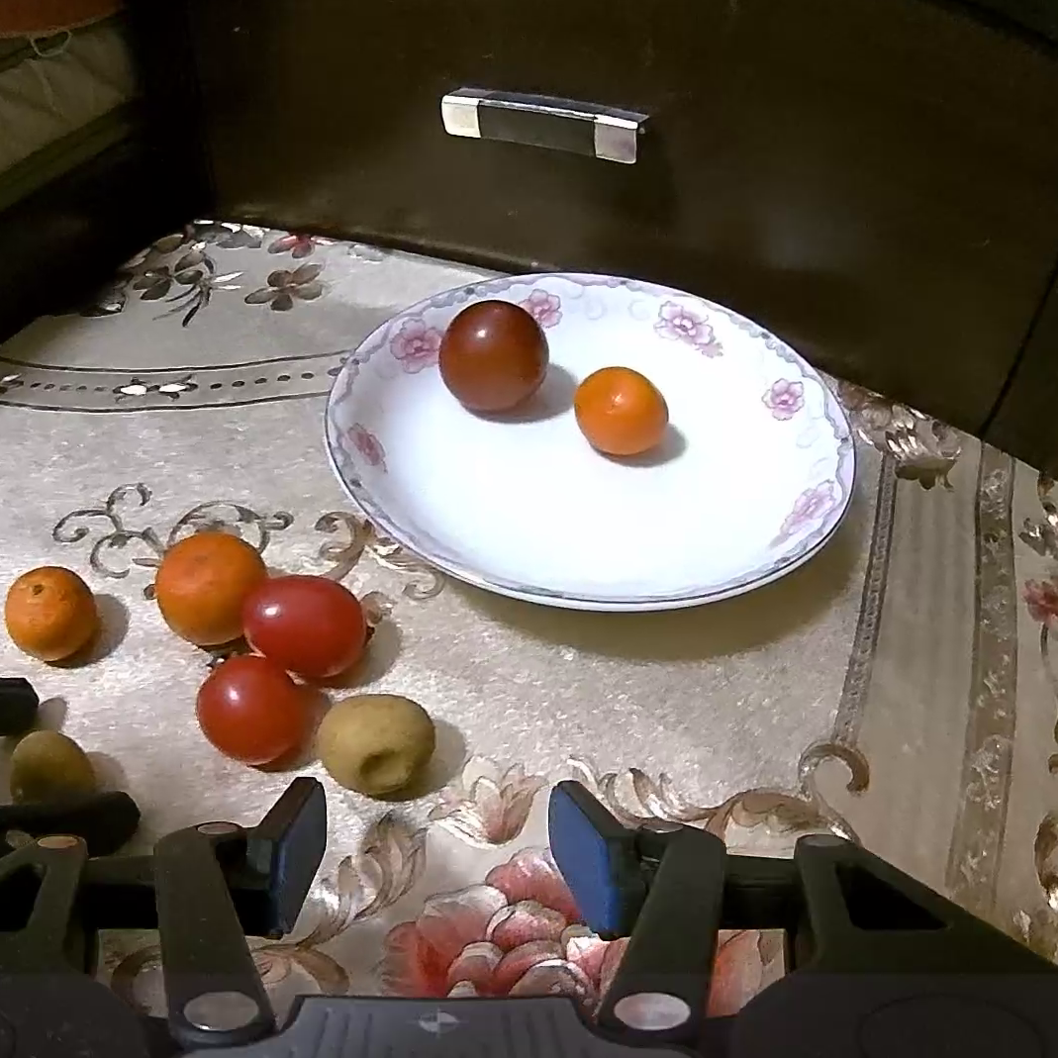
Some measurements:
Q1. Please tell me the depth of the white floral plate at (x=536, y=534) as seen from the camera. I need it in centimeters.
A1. 23.3 centimeters

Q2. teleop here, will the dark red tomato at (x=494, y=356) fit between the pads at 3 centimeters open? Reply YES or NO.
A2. NO

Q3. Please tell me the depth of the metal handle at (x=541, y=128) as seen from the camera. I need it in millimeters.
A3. 252 millimeters

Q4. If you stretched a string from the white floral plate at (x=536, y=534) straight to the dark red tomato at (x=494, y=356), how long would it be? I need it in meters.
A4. 0.067 meters

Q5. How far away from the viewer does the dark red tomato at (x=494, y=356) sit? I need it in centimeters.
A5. 24.6 centimeters

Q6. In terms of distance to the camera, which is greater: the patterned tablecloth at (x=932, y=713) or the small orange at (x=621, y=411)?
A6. the small orange

